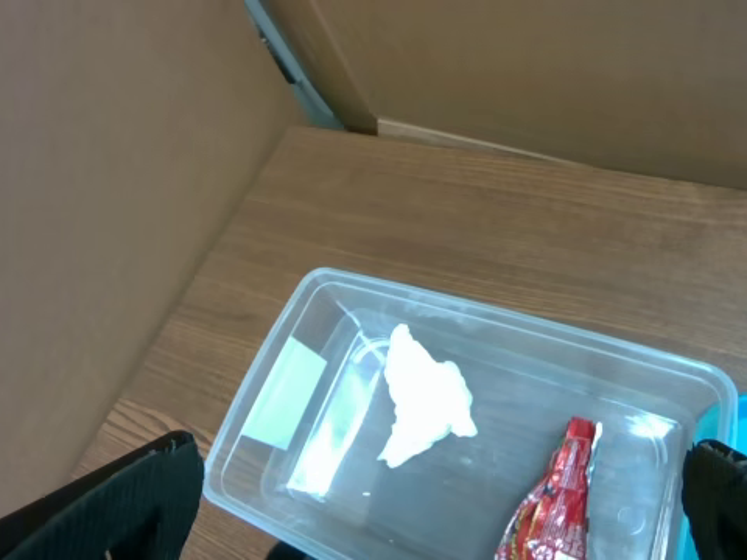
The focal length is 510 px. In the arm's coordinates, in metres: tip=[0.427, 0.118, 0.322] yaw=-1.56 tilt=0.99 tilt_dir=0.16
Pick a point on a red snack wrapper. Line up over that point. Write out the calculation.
Red snack wrapper: at (545, 535)
Going straight down, the gripper lands at: (531, 538)
Offset right in the picture ~ 0.009 m
Offset up in the picture ~ 0.002 m
Picture right, in the arm's axes = (cos(yaw), sin(yaw)) = (cos(-1.56), sin(-1.56)) = (0.011, -1.000)
Picture up, in the arm's axes = (-sin(yaw), cos(yaw)) = (1.000, 0.011)
Move = offset right * picture right + offset up * picture up = 0.009 * (0.011, -1.000) + 0.002 * (1.000, 0.011) = (0.002, -0.009) m
Goal = tip + move = (0.427, 0.118) + (0.002, -0.009) = (0.429, 0.109) m
Length of the move = sqrt(0.002**2 + (-0.009)**2) = 0.009 m
Lined up to begin with (within 0.02 m)? 0.009 < 0.02, so yes
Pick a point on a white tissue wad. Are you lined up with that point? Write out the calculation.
White tissue wad: at (428, 389)
Going straight down, the gripper lands at: (531, 538)
Offset right in the picture ~ -0.071 m
Offset up in the picture ~ 0.103 m
Picture right, in the arm's axes = (cos(yaw), sin(yaw)) = (cos(-1.56), sin(-1.56)) = (0.011, -1.000)
Picture up, in the arm's axes = (-sin(yaw), cos(yaw)) = (1.000, 0.011)
Move = offset right * picture right + offset up * picture up = -0.071 * (0.011, -1.000) + 0.103 * (1.000, 0.011) = (0.102, 0.072) m
Goal = tip + move = (0.427, 0.118) + (0.102, 0.072) = (0.529, 0.190) m
Length of the move = sqrt(0.102**2 + 0.072**2) = 0.125 m
Lined up (within 0.02 m)? 0.125 >= 0.02, so no
